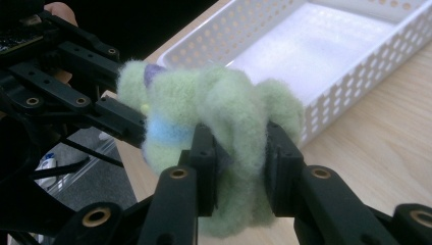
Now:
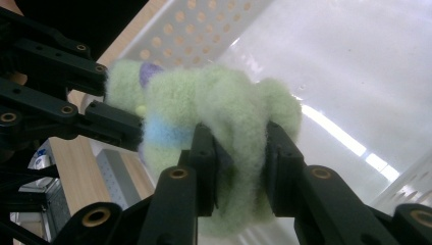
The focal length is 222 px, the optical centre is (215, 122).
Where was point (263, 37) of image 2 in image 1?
[273, 40]
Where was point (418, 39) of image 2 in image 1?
[363, 41]
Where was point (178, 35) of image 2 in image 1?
[221, 31]
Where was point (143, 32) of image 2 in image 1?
[202, 24]
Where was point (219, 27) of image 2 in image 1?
[246, 31]
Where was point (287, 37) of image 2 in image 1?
[289, 40]
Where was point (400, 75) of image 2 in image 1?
[353, 58]
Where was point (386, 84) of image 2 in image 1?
[345, 63]
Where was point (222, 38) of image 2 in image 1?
[247, 39]
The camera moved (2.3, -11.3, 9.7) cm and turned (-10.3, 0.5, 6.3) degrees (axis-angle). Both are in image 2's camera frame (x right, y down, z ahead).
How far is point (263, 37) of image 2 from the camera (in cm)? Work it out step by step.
Same point in image 1: (273, 40)
Lens distortion: small
Corrected for the turn = (273, 40) rotated by (10.3, -0.5, -6.3) degrees = (264, -15)
Disparity in y = -15 - 37 = -52 px
Pixels from centre = -15 - 122 = -137 px
Depth = (focal length * move down - pixels from centre * move ahead) / disparity = (222 * (-11.3) - (-137) * 9.7) / (-52) = (-2508.6 - (-1328.9)) / (-52) = -1179.7 / (-52) = 22.7 cm
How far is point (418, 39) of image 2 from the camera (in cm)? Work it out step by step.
Same point in image 1: (363, 41)
Lens distortion: small
Corrected for the turn = (363, 41) rotated by (10.3, -0.5, -6.3) degrees = (361, -25)
Disparity in y = -25 - 39 = -64 px
Pixels from centre = -25 - 122 = -147 px
Depth = (focal length * move down - pixels from centre * move ahead) / disparity = (222 * (-11.3) - (-147) * 9.7) / (-64) = (-2508.6 - (-1425.9)) / (-64) = -1082.7 / (-64) = 16.9 cm
